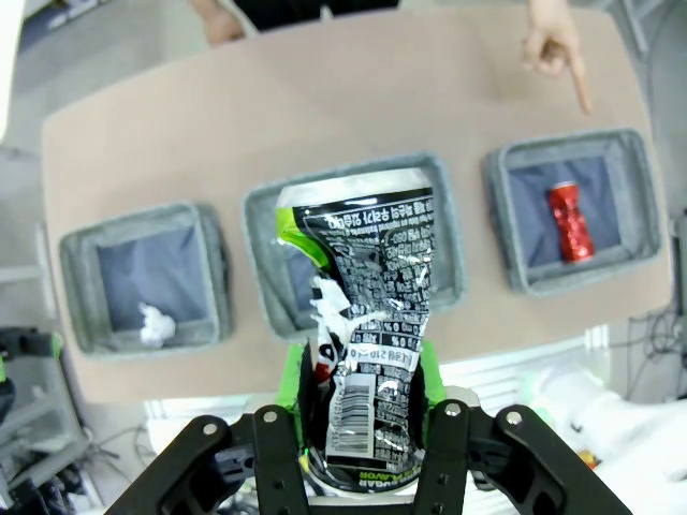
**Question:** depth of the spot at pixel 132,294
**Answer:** 0.624 m.

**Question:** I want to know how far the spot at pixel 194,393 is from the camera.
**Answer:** 0.633 m.

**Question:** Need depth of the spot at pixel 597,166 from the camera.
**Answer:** 0.564 m.

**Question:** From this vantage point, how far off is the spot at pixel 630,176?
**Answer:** 0.543 m.

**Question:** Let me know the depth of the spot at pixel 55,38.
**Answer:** 1.549 m.

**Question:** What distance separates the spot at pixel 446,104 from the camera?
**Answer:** 0.580 m.

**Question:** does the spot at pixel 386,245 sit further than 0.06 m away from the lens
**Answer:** Yes.

